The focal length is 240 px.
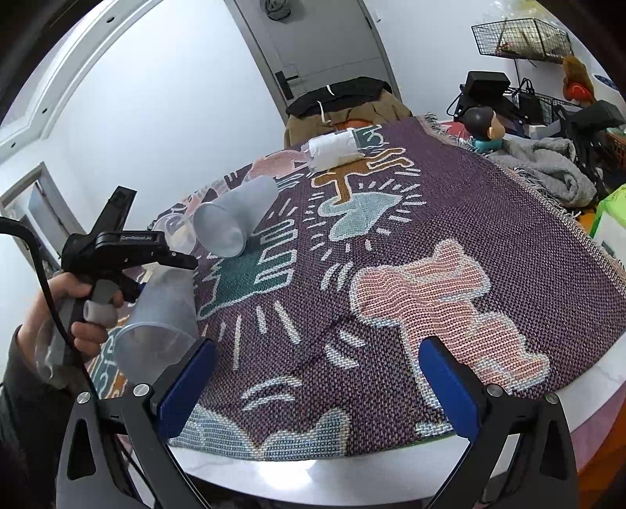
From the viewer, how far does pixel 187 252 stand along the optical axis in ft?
1.265

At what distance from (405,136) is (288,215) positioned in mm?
317

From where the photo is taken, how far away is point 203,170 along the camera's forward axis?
168.9 centimetres

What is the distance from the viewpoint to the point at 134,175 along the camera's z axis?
1.604m

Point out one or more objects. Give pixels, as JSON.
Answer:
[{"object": "grey towel", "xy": [548, 172]}]

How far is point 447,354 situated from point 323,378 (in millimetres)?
93

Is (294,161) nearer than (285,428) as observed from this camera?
No

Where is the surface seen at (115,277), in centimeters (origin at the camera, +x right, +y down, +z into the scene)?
(-24.0, 1.0, 21.4)

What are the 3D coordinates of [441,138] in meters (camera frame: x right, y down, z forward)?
(0.246, -0.258, 0.378)

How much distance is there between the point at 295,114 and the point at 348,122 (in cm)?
24.4

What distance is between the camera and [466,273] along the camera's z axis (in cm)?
16.5

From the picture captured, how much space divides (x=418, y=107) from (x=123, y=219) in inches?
63.96

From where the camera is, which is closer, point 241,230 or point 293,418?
point 293,418

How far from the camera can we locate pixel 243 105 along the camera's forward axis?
138.9 centimetres

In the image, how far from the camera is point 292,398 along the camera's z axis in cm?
14.9

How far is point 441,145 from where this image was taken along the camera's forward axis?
0.351m

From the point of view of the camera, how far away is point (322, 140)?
15.14 inches

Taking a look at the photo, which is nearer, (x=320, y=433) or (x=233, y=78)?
(x=320, y=433)
